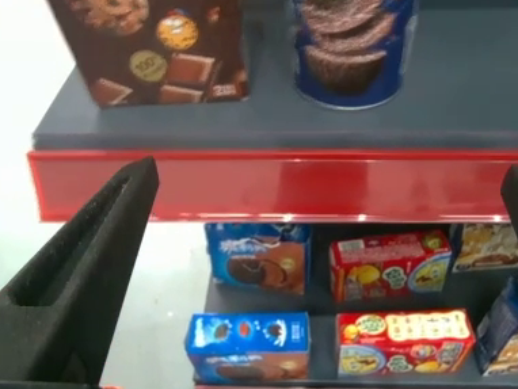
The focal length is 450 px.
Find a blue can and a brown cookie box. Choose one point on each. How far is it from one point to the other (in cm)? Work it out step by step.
Blue can: pixel (351, 34), depth: about 20.2 cm
Brown cookie box: pixel (145, 21), depth: about 20.2 cm
Difference across the image: about 9.4 cm
Depth difference = 20.2 - 20.2 = 0.0 cm
Distance = sqrt(difference across the image^2 + depth difference^2) = sqrt(9.4^2 + 0.0^2) = 9.4 cm
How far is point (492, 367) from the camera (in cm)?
48.8
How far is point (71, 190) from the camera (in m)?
0.23
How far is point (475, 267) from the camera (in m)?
0.59
